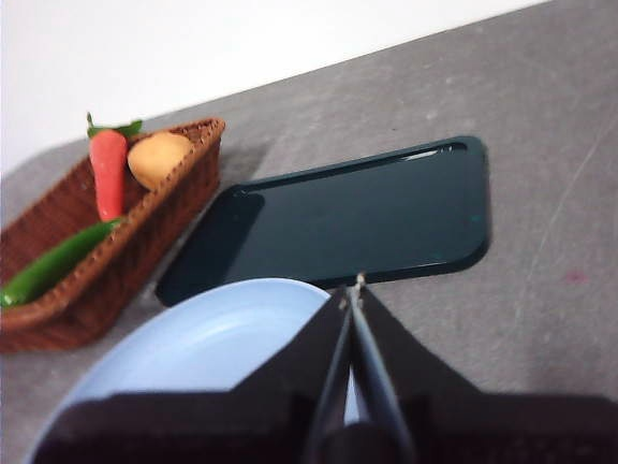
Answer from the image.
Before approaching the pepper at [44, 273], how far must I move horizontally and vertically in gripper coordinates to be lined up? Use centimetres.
Go 26.4 centimetres to the left and 13.4 centimetres down.
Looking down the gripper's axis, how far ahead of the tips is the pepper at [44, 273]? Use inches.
Approx. 10.4 inches.
